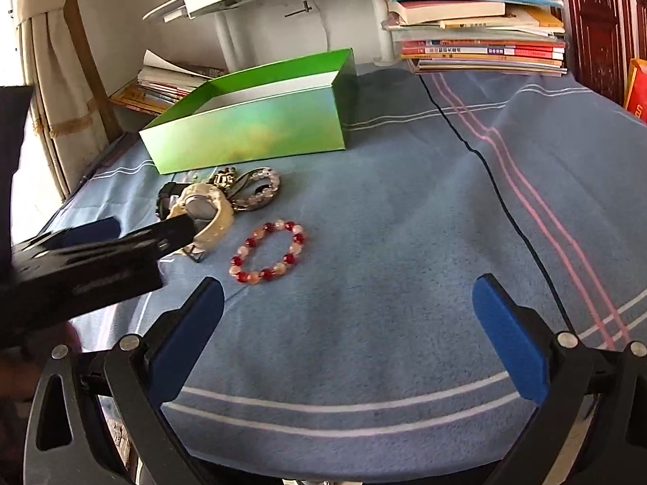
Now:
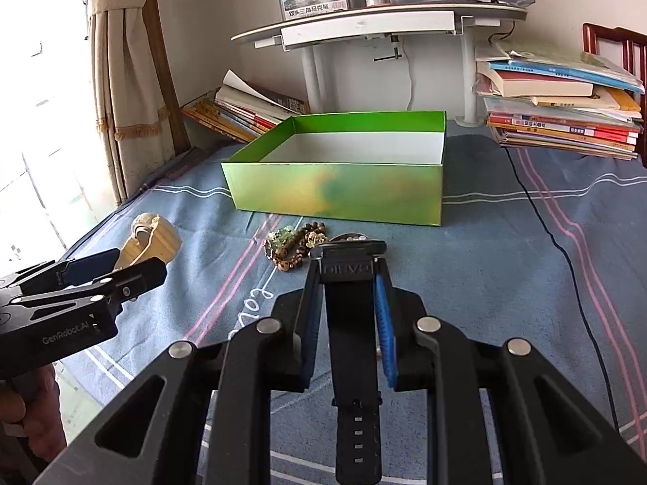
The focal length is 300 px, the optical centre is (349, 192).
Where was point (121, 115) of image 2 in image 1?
[52, 114]
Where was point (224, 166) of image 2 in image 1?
[142, 135]
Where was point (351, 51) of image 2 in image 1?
[263, 12]
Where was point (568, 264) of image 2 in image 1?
[483, 164]
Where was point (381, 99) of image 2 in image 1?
[298, 53]
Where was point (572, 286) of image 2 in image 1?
[490, 184]
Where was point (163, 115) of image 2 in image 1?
[93, 107]
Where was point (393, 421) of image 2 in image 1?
[294, 338]
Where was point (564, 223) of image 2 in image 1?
[480, 130]
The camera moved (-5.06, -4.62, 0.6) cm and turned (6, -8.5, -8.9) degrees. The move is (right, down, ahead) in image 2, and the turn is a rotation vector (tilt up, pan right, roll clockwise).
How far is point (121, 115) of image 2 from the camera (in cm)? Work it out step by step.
In image 1: (52, 114)
Lens distortion: too large to triangulate
Estimated depth: about 43.0 cm
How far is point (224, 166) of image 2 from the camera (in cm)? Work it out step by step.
In image 1: (142, 135)
Lens distortion: too large to triangulate
Estimated depth: about 36.7 cm
